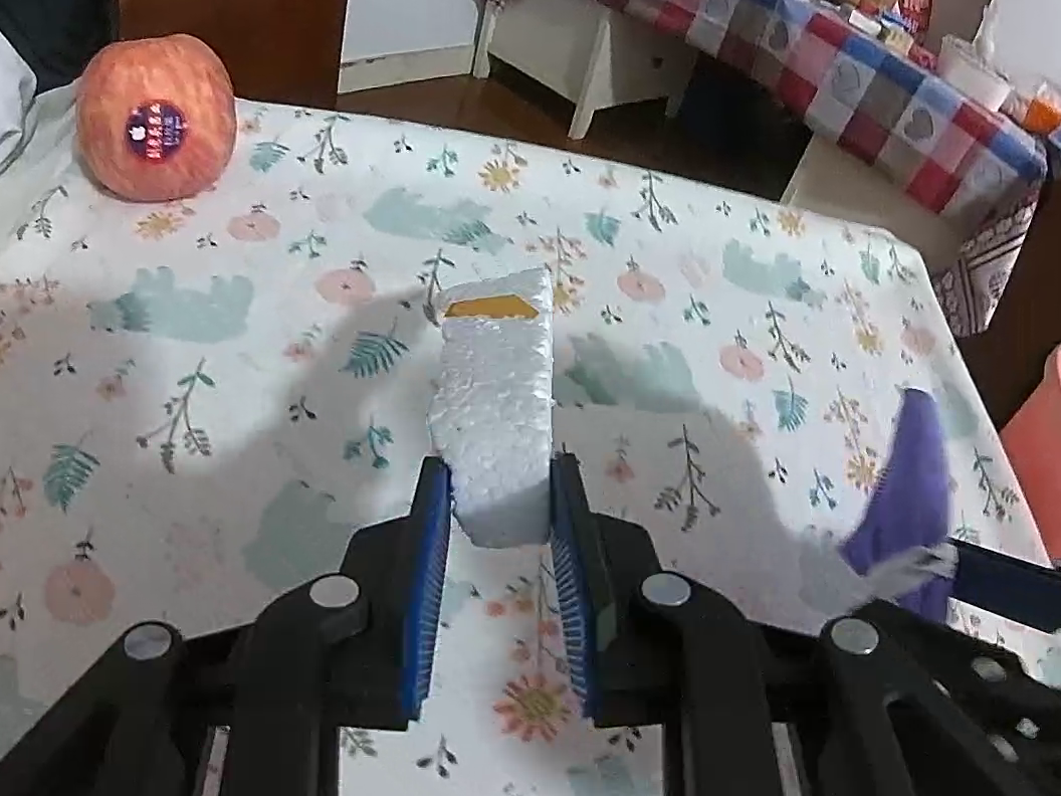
I'm curious how wide the bubble wrap is.
A. 40 millimetres
B. 26 millimetres
B
For this photo, is the sticker at <157, 126> or the bubble wrap closer to the camera?
A. the bubble wrap
B. the sticker
A
